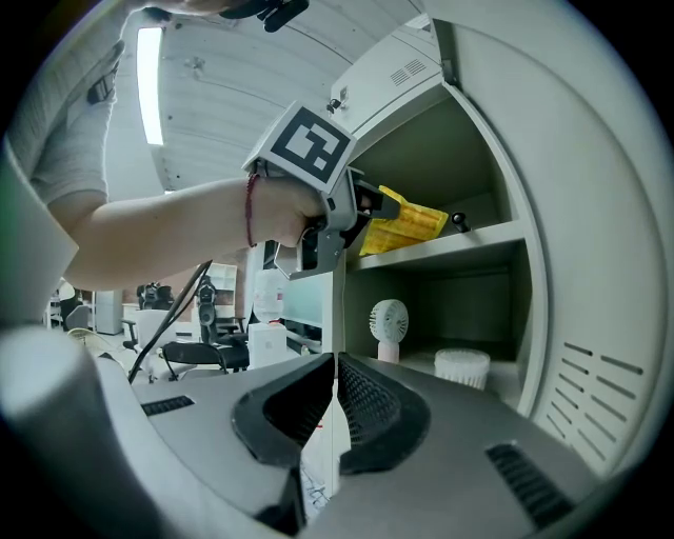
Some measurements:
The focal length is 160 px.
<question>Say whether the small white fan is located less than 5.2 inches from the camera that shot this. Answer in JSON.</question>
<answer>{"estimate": false}</answer>
